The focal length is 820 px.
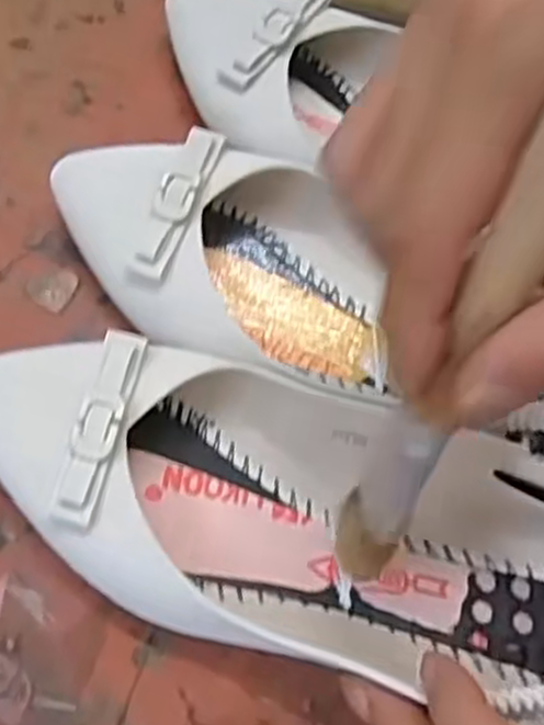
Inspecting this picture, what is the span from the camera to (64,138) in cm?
36.8

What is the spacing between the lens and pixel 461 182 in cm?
17.8

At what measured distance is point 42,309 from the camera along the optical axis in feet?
1.111

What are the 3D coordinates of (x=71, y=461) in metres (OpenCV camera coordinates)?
(-0.069, 0.033, 0.278)

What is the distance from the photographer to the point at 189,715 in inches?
11.58

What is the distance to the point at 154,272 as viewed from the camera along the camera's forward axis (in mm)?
311

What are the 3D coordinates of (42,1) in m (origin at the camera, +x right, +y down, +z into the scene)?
(-0.120, -0.190, 0.400)

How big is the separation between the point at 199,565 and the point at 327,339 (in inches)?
3.99

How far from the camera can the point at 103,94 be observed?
0.380m

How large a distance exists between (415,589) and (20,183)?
23.3 centimetres

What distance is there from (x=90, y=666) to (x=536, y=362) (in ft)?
0.632

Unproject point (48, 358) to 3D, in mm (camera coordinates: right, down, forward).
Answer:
(-85, -2, 303)

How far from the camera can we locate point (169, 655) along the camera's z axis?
300 millimetres

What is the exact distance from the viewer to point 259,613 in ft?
0.994

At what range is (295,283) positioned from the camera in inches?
13.63
